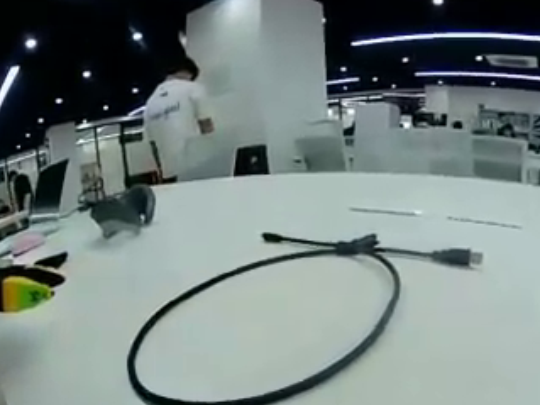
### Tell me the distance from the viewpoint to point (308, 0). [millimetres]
3193

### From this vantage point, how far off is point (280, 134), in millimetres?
3047

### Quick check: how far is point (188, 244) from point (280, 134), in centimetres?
262.1

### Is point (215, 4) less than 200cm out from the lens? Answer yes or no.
no

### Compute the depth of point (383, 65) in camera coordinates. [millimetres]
5957

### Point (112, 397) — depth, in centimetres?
18.3

